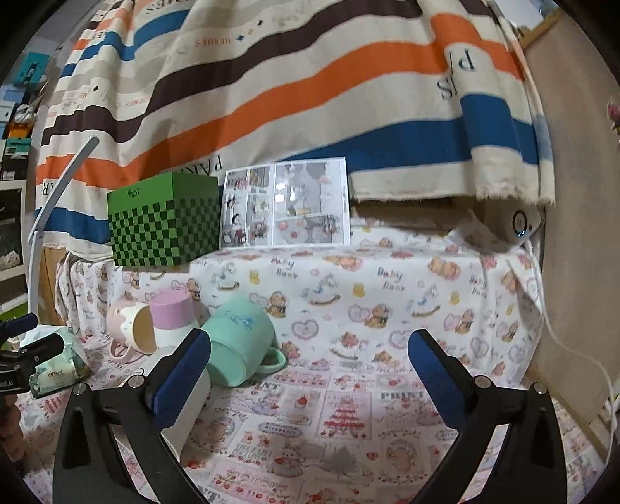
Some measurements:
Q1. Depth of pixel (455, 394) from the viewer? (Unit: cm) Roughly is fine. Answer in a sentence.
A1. Pixel (455, 394) sits 6 cm from the camera.

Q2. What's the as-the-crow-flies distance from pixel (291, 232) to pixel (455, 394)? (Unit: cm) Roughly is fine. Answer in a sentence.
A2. The distance of pixel (291, 232) from pixel (455, 394) is about 35 cm.

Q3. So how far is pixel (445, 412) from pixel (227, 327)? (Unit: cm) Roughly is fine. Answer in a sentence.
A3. The distance of pixel (445, 412) from pixel (227, 327) is about 24 cm.

